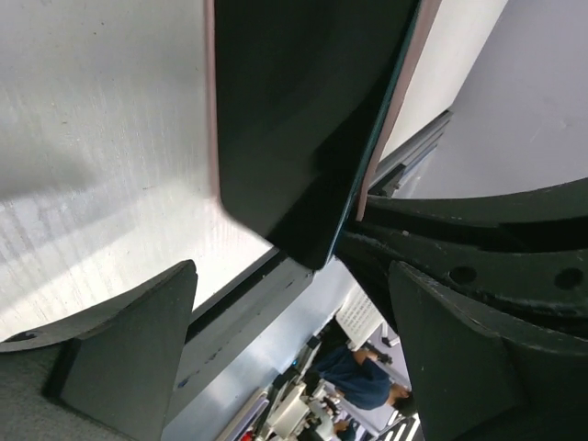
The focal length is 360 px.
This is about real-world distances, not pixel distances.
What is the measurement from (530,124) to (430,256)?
593 millimetres

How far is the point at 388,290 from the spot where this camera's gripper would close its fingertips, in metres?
0.056

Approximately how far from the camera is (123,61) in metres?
0.115

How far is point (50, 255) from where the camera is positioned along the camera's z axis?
135mm

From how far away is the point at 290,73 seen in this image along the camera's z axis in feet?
0.385

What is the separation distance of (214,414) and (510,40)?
713mm

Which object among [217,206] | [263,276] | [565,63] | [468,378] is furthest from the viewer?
[565,63]

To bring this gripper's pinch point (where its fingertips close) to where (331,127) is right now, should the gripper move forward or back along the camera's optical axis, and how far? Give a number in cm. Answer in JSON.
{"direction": "back", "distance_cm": 2.8}

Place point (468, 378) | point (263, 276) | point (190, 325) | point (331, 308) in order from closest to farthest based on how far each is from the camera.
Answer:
point (468, 378) < point (190, 325) < point (263, 276) < point (331, 308)

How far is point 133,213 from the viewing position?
0.158 m

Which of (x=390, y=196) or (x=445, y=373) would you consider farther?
(x=390, y=196)

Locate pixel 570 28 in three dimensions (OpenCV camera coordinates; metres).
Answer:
(0.385, -0.278, 0.503)

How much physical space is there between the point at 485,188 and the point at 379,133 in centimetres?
68.3

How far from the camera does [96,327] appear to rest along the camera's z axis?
80 mm

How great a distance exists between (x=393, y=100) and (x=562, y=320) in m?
0.084

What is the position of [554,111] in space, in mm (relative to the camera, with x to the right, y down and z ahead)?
(410, -182, 567)

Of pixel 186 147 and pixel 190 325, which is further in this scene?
pixel 190 325

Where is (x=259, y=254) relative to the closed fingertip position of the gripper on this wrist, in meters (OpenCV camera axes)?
(-0.030, 0.007, 0.156)

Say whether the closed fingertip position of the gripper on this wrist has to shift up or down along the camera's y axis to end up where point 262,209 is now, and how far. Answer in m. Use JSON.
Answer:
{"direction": "up", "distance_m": 0.025}

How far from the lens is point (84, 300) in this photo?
0.540ft

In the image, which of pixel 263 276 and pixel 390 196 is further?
pixel 390 196

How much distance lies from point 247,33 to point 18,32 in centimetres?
6.5

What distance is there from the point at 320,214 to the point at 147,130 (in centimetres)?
7.7

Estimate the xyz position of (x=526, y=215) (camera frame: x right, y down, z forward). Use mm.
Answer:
(85, -4, 132)

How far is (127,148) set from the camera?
0.444 ft

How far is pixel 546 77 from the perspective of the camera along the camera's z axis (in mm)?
548

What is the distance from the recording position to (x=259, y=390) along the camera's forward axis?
2.236ft
